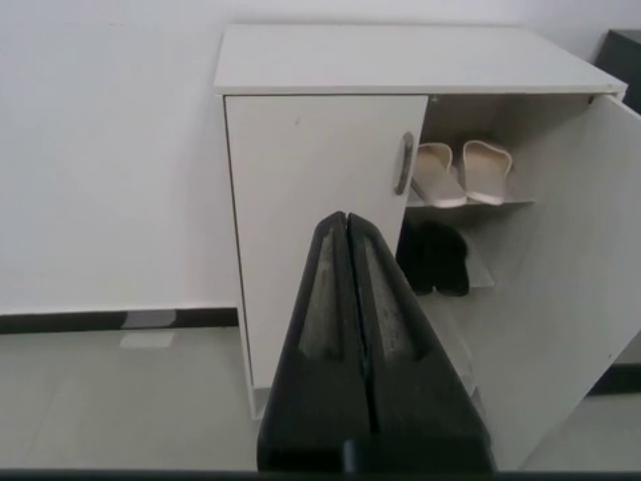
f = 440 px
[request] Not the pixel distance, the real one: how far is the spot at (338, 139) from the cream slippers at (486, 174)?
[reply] 32.5 centimeters
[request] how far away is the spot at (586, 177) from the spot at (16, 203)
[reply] 101.9 centimeters
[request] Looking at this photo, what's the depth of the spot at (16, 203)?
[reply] 85.5 centimeters
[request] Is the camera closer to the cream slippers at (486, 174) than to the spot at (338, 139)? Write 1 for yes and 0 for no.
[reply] 0
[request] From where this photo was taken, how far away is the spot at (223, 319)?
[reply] 112.7 centimeters
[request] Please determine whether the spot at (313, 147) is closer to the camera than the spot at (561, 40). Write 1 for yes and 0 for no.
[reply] 1
